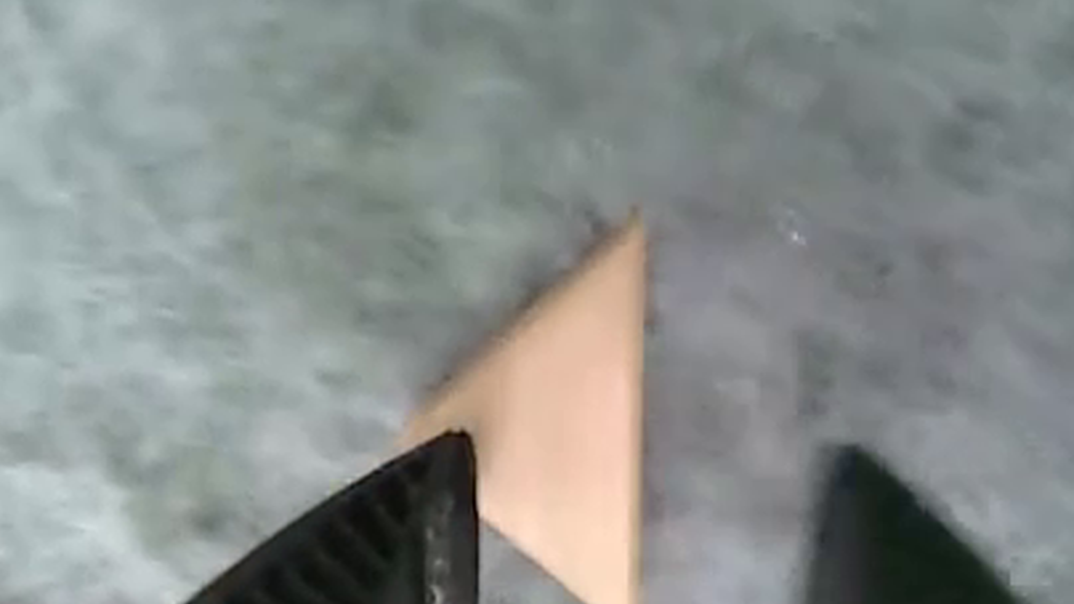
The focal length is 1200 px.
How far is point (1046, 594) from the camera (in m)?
0.133
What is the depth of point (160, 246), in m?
0.131
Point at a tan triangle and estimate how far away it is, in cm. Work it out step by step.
Position in the image: (551, 395)
Edge pixels: (413, 421), (642, 425)
Size in pixels = sqrt((642 - 413)^2 + (425 - 421)^2) = 229 px
Physical size: about 2.5 cm
Depth = focal length * physical size / size in pixels = 1200 * 2.5 / 229 = 13.1 cm
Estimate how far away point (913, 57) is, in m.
0.114
